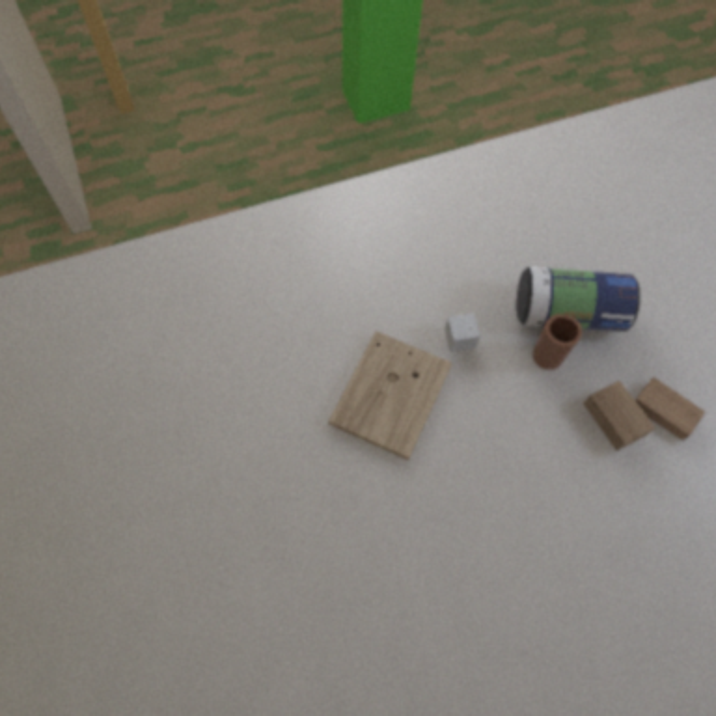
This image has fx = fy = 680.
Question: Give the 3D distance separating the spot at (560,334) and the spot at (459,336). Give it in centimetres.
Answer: 11.2cm

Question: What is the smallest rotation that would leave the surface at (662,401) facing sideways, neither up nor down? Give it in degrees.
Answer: 89°

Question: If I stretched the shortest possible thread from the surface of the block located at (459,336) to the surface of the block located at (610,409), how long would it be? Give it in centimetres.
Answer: 13.1cm

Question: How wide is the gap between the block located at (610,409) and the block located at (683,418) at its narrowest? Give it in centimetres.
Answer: 0.7cm

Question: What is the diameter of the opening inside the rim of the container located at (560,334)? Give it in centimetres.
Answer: 3.1cm

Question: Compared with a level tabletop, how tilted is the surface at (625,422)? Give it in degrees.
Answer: 1°

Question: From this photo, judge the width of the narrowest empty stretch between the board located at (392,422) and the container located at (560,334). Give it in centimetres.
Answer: 9.3cm

